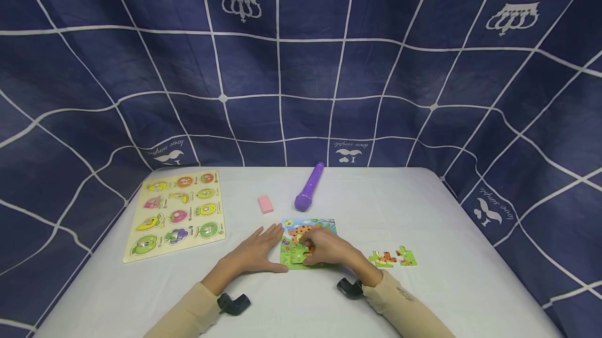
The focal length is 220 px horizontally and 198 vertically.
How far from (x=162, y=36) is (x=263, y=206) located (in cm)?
49.9

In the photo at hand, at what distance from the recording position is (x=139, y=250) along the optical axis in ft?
1.687

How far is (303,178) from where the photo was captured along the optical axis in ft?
2.589

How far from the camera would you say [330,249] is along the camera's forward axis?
0.445 metres

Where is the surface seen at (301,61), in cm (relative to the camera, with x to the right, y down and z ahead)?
(-0.7, -29.0, 52.3)

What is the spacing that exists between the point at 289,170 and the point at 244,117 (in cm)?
28.9

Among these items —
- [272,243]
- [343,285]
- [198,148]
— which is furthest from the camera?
[198,148]

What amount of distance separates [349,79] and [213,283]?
0.607 meters

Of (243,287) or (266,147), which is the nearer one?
(243,287)

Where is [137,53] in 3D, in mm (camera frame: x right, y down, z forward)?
(-379, -291, 490)

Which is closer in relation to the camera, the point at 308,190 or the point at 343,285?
the point at 343,285

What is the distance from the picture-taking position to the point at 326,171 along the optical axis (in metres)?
0.792

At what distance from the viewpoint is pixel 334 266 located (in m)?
0.515

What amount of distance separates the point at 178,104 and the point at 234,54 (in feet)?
0.734

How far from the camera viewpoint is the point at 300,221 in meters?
0.608

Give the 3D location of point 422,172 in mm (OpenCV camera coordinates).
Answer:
(454, 14, 835)

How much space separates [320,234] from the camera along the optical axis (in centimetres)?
47.0

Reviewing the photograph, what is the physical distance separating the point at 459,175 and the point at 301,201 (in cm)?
55.3

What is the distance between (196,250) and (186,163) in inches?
13.87

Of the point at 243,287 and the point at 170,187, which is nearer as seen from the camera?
the point at 243,287

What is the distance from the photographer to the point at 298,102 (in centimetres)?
62.1

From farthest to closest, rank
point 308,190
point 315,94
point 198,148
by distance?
point 198,148
point 308,190
point 315,94

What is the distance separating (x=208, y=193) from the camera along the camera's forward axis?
0.661m
